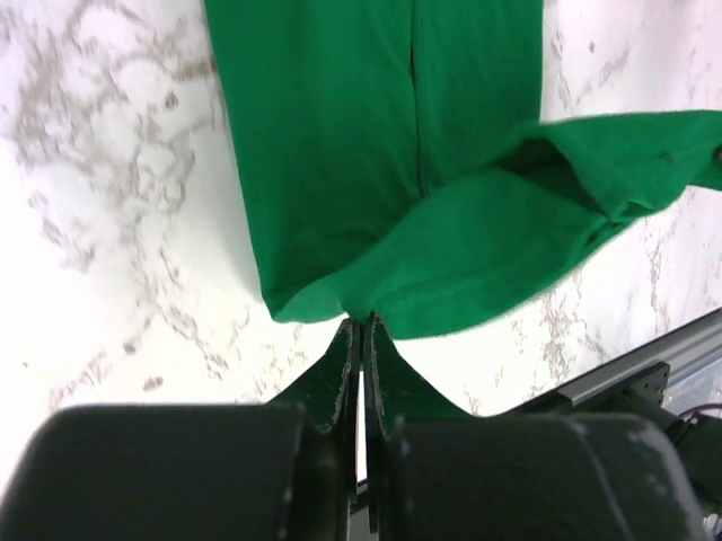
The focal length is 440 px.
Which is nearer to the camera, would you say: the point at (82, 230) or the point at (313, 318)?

The point at (82, 230).

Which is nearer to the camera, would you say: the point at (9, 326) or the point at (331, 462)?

The point at (331, 462).

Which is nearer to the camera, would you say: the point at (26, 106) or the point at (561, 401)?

The point at (26, 106).

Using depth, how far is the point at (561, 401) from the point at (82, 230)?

About 0.448 metres.

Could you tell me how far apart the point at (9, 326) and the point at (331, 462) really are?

Straight line: 0.223 metres.

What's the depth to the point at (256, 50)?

0.213 metres or so.

